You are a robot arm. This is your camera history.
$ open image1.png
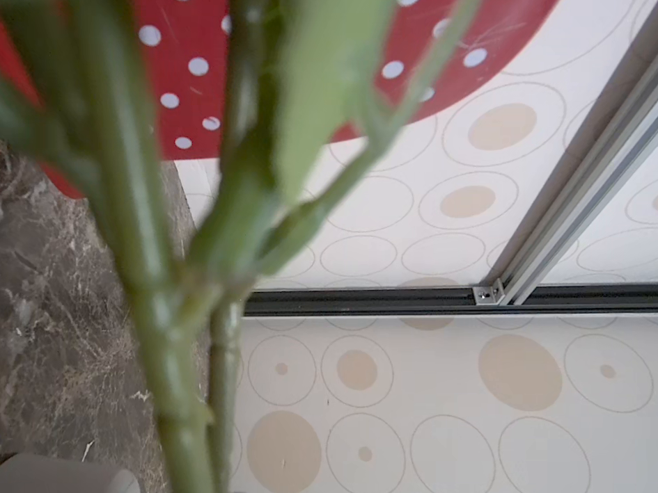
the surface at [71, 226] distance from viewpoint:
8.3 in
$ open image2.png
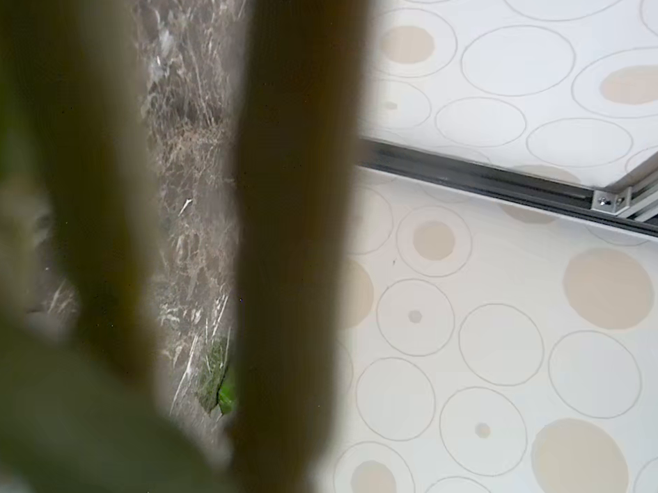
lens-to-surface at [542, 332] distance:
28.7 in
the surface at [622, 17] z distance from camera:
19.7 in
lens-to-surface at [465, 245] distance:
29.9 in
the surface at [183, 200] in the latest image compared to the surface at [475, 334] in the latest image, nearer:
the surface at [183, 200] in the latest image
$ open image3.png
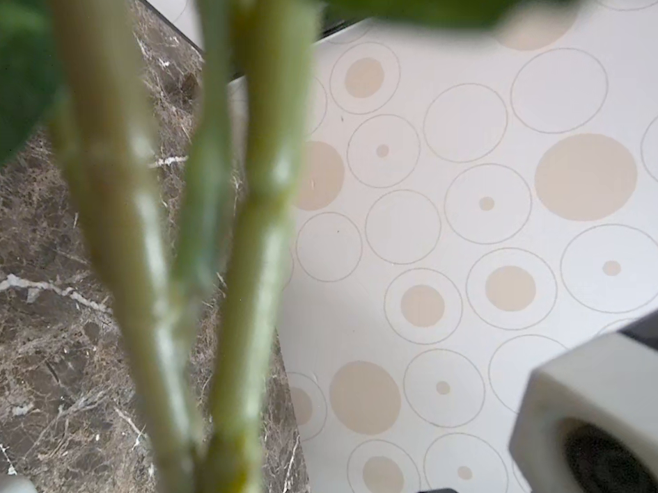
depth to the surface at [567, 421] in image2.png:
27.5 in
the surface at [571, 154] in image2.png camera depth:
27.4 in
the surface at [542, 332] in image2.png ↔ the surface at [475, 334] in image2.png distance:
3.3 in
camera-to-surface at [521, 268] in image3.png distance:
28.3 in
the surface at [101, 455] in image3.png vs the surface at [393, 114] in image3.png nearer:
the surface at [101, 455] in image3.png
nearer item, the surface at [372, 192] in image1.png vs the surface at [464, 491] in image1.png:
the surface at [372, 192] in image1.png
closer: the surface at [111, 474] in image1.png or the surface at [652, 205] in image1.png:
the surface at [111, 474] in image1.png
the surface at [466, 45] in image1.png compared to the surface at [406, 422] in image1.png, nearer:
the surface at [466, 45] in image1.png
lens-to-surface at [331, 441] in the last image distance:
29.7 in
